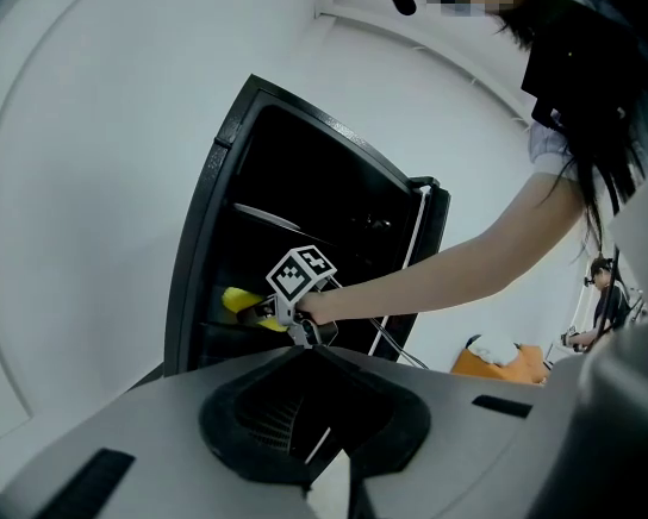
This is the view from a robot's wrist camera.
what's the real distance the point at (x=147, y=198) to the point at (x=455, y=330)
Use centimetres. Around 177.8 cm
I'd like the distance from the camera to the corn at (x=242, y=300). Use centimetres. Around 34.4 cm
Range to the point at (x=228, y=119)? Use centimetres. Around 16.1 cm
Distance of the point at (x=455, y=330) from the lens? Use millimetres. Around 1086 mm
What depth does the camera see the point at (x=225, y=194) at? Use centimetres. Around 18.7 cm
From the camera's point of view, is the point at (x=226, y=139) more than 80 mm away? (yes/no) Yes
